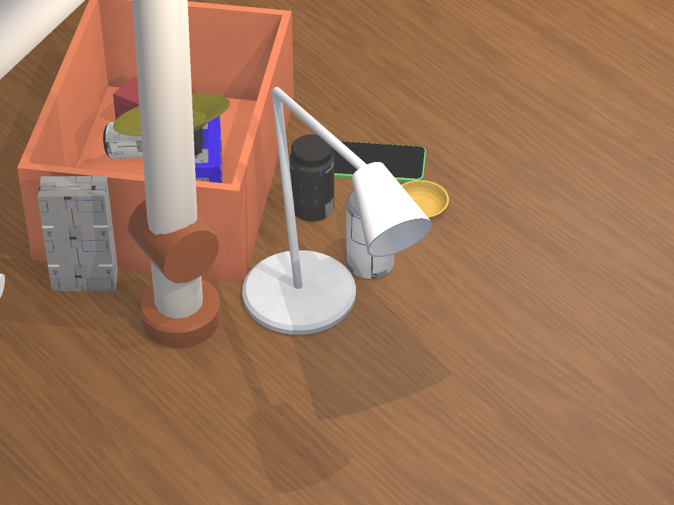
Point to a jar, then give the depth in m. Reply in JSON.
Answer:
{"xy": [312, 177], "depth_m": 2.546}

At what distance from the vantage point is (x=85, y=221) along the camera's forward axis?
7.945ft

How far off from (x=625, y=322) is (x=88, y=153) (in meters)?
0.830

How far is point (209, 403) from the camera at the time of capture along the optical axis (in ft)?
7.753

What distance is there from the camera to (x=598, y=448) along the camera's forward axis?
7.572 ft

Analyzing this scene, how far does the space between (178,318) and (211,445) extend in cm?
19.9

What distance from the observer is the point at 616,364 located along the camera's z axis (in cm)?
241.2

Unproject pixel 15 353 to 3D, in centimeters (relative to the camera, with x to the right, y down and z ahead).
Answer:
(-42.5, 13.4, 242.7)

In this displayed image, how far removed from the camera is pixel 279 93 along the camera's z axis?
230.6cm

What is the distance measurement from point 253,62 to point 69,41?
345 millimetres

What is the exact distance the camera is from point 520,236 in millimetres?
2588

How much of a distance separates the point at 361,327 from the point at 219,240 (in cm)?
22.4

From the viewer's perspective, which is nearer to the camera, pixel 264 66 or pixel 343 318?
pixel 343 318

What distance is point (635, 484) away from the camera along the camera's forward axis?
2.266m

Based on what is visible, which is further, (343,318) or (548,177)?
(548,177)

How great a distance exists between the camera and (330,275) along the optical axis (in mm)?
2507

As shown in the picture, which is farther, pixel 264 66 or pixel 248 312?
pixel 264 66

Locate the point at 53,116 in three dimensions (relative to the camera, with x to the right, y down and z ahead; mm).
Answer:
(-392, -189, 2544)
